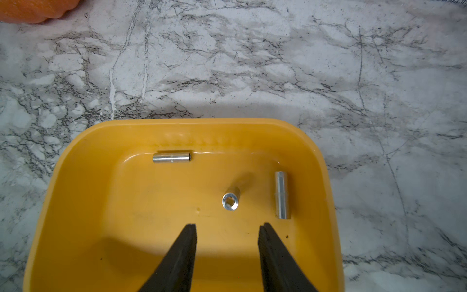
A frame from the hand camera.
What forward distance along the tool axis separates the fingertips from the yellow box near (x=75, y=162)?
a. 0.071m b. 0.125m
a
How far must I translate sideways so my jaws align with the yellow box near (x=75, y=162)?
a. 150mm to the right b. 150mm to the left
b
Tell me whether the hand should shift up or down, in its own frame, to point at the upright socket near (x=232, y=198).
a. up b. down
b
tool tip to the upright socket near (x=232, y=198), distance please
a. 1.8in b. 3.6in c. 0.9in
b
